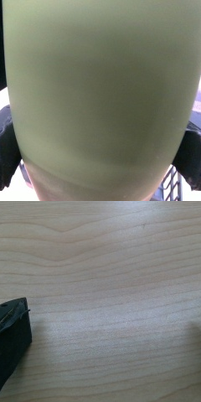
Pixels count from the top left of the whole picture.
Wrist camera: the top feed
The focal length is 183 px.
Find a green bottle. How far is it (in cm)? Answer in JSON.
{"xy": [109, 84], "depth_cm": 4.6}
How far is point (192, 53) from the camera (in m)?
0.047
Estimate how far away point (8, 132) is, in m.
0.076
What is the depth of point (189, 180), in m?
0.075
